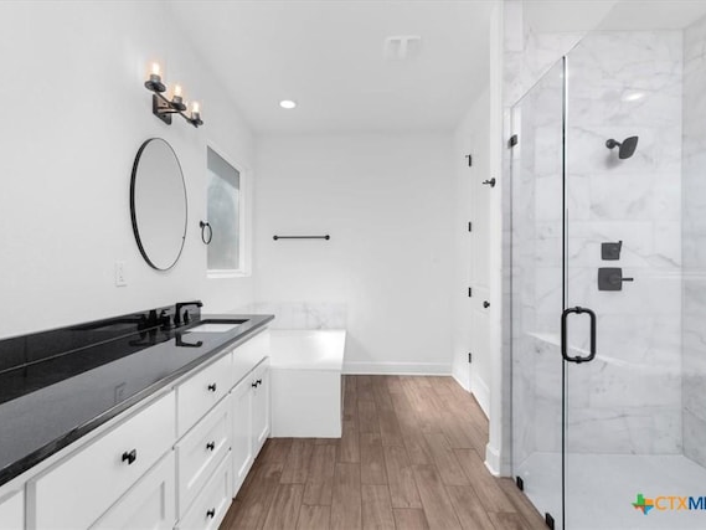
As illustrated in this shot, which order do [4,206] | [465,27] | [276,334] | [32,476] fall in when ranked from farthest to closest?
1. [276,334]
2. [465,27]
3. [4,206]
4. [32,476]

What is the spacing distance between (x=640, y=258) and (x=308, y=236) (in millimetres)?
2977

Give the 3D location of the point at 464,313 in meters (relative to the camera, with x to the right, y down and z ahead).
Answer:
(1.10, 0.48, 3.60)

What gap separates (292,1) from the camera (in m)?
2.04

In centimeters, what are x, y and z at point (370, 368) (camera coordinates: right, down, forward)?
(19, 114, 400)

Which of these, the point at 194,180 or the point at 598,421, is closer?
the point at 598,421

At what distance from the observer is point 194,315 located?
2.27 metres

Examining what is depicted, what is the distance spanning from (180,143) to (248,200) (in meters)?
1.61

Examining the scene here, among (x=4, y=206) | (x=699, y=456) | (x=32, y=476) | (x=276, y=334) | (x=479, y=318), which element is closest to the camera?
(x=32, y=476)

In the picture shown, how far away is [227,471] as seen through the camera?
1658mm

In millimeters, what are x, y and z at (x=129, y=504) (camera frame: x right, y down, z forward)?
(-584, 625, 921)

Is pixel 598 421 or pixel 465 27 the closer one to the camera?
pixel 598 421

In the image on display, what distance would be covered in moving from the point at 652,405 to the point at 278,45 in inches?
113

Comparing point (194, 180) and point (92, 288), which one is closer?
point (92, 288)

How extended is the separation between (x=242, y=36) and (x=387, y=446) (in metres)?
2.86

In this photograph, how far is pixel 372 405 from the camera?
123 inches

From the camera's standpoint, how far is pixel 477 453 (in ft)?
7.69

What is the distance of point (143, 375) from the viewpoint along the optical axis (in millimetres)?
1069

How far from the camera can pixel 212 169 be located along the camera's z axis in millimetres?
3008

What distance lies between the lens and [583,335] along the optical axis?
1.80 metres

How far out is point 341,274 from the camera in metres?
4.03

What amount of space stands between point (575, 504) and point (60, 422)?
198 cm

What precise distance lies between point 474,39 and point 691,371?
2.20 meters
